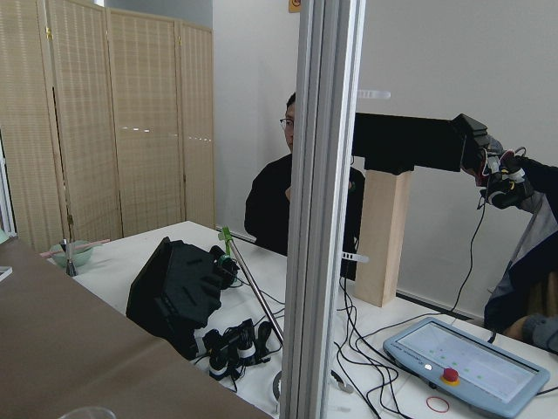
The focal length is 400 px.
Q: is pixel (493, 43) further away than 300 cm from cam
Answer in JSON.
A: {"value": false}
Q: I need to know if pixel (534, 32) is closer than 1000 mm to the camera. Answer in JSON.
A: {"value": false}
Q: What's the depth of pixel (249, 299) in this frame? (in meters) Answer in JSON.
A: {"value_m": 1.191}
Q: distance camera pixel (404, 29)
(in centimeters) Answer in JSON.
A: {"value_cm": 220.7}
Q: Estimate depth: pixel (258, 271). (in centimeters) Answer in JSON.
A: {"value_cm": 136.6}
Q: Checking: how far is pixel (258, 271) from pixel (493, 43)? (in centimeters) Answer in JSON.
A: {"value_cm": 161.3}
